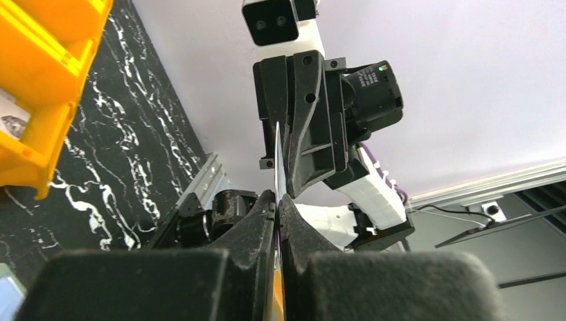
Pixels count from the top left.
Q: how far is it pixel [517, 201] to pixel [245, 212]
Report lengths in centimetres.
A: 367.9
Q: How far off is pixel [519, 287] from pixel [312, 159], in centimetres?
A: 326.6
Q: Give me the depth of pixel [15, 218]. Report lengths in centimetres.
A: 28.4
Q: does pixel [517, 201] exceed 210 centimetres in distance from the camera
Write 1 for yes and 0 for no.
A: 1
